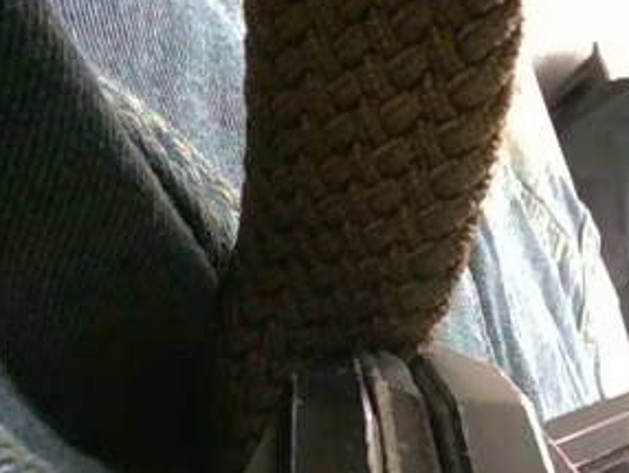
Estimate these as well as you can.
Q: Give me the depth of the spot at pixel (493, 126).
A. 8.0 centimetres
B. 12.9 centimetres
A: A
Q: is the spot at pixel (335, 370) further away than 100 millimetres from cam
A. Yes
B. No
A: B
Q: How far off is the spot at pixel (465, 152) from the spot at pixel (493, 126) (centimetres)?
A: 0.3 centimetres
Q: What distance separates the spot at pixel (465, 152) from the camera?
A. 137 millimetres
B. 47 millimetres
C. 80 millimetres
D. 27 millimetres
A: C
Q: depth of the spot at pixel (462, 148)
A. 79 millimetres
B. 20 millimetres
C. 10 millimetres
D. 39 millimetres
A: A
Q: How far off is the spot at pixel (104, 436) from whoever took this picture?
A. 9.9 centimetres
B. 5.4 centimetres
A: A
